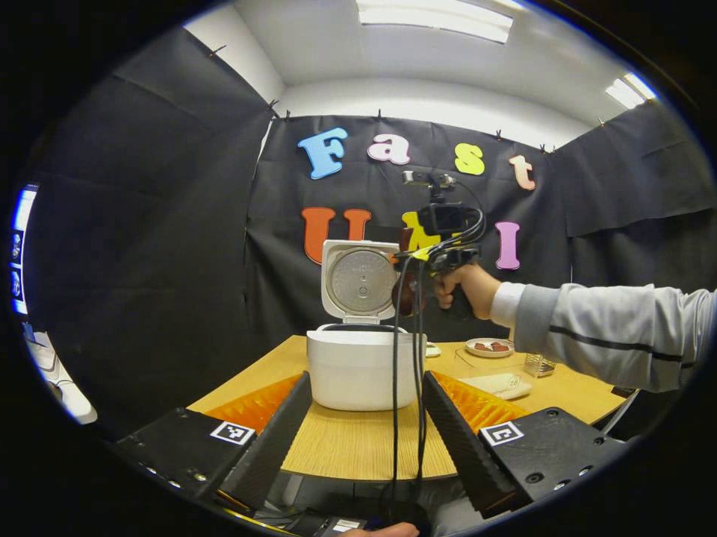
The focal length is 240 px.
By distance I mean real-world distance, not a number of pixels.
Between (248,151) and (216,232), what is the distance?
48.2 cm

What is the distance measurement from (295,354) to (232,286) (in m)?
0.48

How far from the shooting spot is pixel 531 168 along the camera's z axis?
1036 millimetres

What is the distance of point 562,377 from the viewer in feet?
1.28

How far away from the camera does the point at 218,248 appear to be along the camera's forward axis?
854 millimetres

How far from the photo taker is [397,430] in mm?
305

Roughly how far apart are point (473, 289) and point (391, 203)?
80.2 centimetres

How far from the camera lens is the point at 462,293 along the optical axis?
0.39m

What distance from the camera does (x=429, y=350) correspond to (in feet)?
2.44

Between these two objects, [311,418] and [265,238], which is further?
[265,238]

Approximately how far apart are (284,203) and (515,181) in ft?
4.05

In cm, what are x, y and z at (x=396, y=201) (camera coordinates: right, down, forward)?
(17.6, -35.6, 106.6)

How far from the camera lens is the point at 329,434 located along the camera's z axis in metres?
0.29

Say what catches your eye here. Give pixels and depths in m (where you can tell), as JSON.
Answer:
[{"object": "wooden table", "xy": [355, 447], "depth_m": 0.259}, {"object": "white rice cooker", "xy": [357, 368], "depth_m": 0.362}, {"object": "wire holder", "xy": [539, 365]}]

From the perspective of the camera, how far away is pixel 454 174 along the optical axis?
1053mm

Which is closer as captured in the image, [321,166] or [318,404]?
[318,404]

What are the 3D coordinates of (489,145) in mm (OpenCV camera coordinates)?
(752, -839, 1070)

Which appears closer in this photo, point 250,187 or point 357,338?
point 357,338
